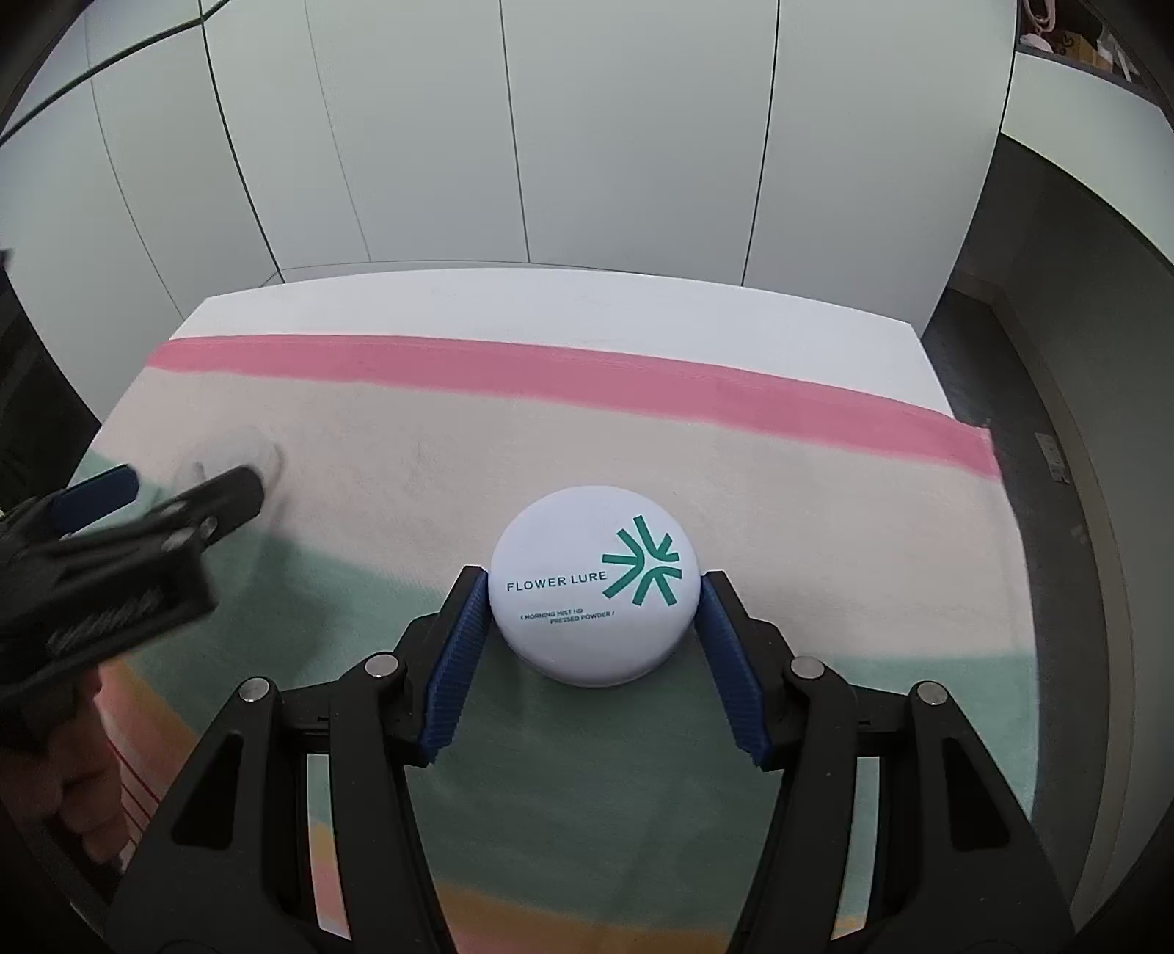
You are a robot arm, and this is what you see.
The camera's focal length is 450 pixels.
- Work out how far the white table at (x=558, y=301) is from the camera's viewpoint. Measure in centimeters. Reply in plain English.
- Along the camera's viewing axis, the white table at (x=558, y=301) is 18.5cm out.
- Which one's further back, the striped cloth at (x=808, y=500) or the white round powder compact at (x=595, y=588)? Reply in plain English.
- From the camera's viewpoint, the farther of the striped cloth at (x=808, y=500) and the white round powder compact at (x=595, y=588) is the striped cloth.
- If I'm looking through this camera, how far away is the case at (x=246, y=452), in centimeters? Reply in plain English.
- The case at (x=246, y=452) appears at a camera distance of 14.2cm.
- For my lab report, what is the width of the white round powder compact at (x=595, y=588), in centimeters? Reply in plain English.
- The width of the white round powder compact at (x=595, y=588) is 5.2cm.
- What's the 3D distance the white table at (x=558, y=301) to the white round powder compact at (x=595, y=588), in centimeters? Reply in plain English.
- distance from the white table at (x=558, y=301) to the white round powder compact at (x=595, y=588) is roughly 12.8cm
